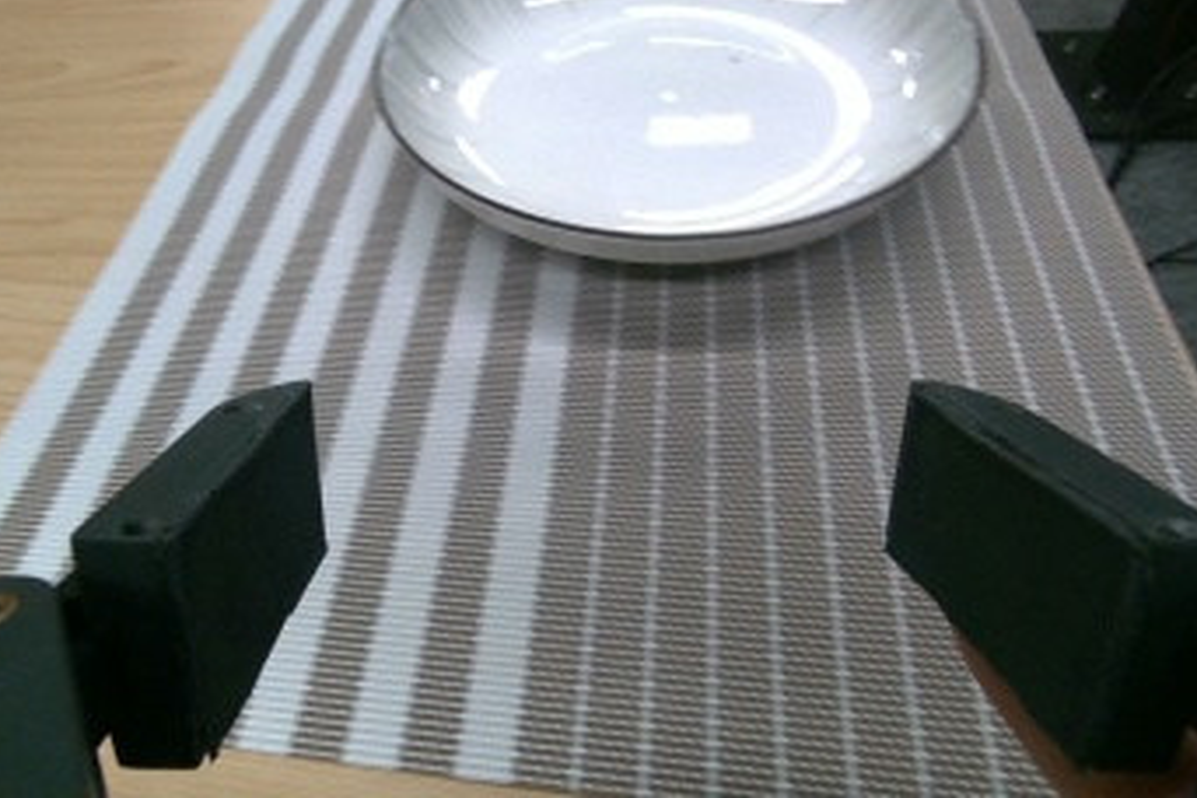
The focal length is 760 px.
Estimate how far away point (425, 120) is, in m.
0.240
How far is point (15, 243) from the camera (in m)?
0.252
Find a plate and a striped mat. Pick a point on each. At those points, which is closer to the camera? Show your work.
Plate: pixel (680, 92), depth ≈ 25.9 cm
Striped mat: pixel (628, 467), depth ≈ 18.3 cm
Depths: 18.3 < 25.9
Closer to the camera: striped mat
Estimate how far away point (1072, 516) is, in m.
0.066
